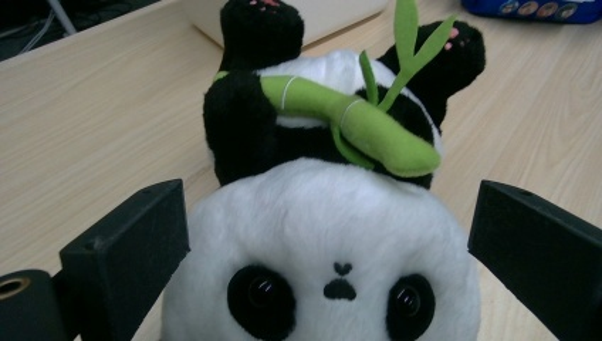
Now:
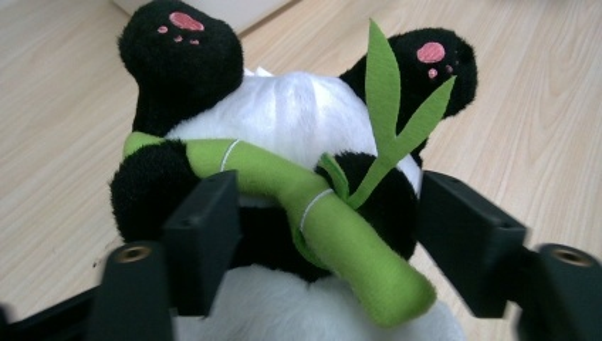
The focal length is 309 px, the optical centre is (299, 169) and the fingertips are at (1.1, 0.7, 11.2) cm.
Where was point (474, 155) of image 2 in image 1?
[494, 157]
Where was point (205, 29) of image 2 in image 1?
[281, 6]
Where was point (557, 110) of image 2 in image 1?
[577, 127]
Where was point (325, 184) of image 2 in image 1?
[361, 97]
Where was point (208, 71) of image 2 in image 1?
[280, 32]
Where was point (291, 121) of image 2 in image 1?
[337, 71]
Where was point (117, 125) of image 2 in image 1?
[186, 109]
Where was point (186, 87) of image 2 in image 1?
[264, 43]
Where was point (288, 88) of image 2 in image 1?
[336, 53]
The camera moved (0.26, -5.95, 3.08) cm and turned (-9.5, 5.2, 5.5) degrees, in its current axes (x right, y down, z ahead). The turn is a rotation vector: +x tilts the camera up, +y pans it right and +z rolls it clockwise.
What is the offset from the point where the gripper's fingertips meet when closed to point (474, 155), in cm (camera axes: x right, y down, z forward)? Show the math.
In image 1: (494, 157)
Lens distortion: small
Without the rotation = (494, 157) rotated by (9.5, -5.2, -5.5) degrees = (457, 90)
Parallax in y = 90 - 155 = -65 px
Pixels from centre = 90 - 169 = -79 px
Depth = (focal length * move down - pixels from centre * move ahead) / parallax = (309 * (-5.95) - (-79) * 3.08) / (-65) = (-1838.55 - (-243.32)) / (-65) = -1595.23 / (-65) = 24.5 cm
Right of the camera: about 14.0 cm
Down from the camera: about -1.2 cm
From the fingertips = (right, down, depth) - fingertips = (14.0, -1.2, 24.5) - (1.1, 0.7, 11.2) = (12.9, -1.9, 13.3) cm
Would the fingertips close on that exact spot? no
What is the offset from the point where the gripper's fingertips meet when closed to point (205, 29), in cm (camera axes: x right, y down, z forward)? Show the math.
In image 1: (281, 6)
Lens distortion: small
Without the rotation = (281, 6) rotated by (9.5, -5.2, -5.5) degrees = (229, -65)
Parallax in y = -65 - 29 = -94 px
Pixels from centre = -65 - 169 = -234 px
Depth = (focal length * move down - pixels from centre * move ahead) / parallax = (309 * (-5.95) - (-234) * 3.08) / (-94) = (-1838.55 - (-720.72)) / (-94) = -1117.83 / (-94) = 11.9 cm
Right of the camera = (x - centre x) * depth / focal length = (205 - 299) * 11.9 / 309 = -3.6 cm
Down from the camera = (y - centre y) * depth / focal length = (29 - 169) * 11.9 / 309 = -5.4 cm
From the fingertips = (right, down, depth) - fingertips = (-3.6, -5.4, 11.9) - (1.1, 0.7, 11.2) = (-4.7, -6.1, 0.7) cm
Would the fingertips close on that exact spot? no
